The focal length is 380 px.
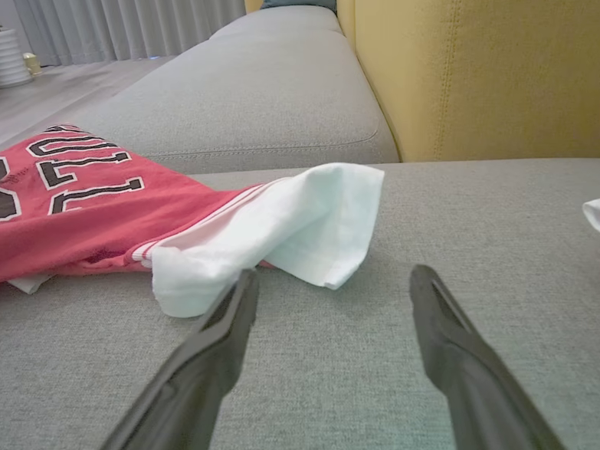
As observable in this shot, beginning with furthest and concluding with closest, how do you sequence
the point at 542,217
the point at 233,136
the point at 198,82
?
the point at 198,82, the point at 233,136, the point at 542,217

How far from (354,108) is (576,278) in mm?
467

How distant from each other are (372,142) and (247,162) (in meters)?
0.182

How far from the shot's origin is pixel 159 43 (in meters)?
3.428

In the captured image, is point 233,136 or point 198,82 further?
point 198,82

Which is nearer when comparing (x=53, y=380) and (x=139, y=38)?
(x=53, y=380)

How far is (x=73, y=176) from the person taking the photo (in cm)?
27.8

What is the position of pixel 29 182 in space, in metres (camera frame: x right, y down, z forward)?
(-0.185, -0.029, 0.272)

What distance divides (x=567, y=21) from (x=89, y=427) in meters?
0.523

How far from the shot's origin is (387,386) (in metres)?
0.154

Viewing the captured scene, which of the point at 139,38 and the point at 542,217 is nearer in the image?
the point at 542,217

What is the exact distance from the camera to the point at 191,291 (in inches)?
7.26

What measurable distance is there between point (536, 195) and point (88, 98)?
104.69 inches

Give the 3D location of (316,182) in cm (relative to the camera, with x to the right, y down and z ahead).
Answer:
(0.9, -2.2, 20.2)

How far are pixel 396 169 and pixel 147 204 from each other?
216 millimetres

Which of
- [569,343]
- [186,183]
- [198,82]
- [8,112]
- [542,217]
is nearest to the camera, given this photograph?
[569,343]

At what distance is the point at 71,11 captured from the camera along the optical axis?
3.331 m

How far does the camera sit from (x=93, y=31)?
3398 millimetres

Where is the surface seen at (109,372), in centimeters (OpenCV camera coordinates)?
(-8.7, 6.8, 17.4)

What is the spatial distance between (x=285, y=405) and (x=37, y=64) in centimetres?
395.4

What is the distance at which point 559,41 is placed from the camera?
0.390 meters

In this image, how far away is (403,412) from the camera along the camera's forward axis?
14.4cm

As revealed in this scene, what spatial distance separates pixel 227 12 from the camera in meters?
3.291
